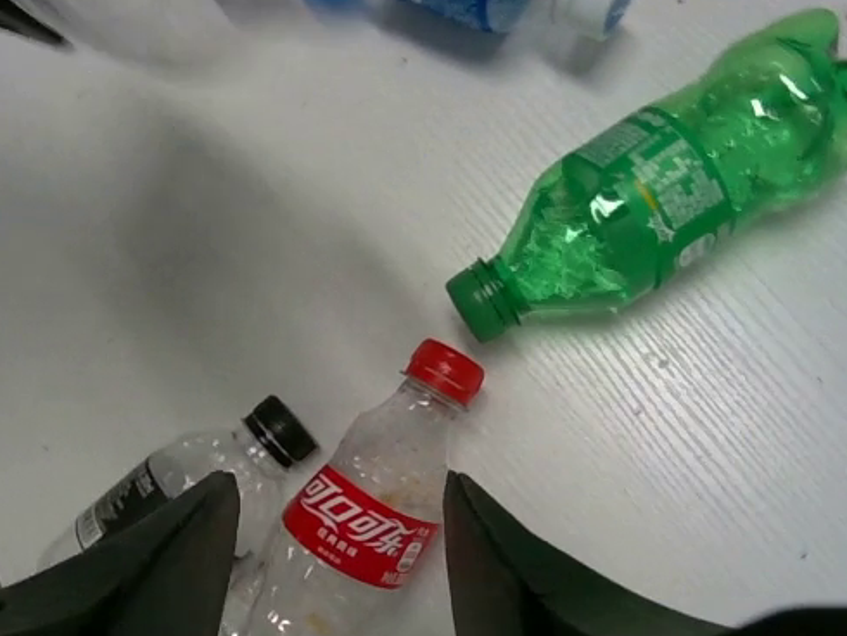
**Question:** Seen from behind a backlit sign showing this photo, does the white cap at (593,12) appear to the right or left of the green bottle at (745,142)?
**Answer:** Right

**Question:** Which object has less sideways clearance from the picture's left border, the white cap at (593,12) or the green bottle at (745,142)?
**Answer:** The white cap

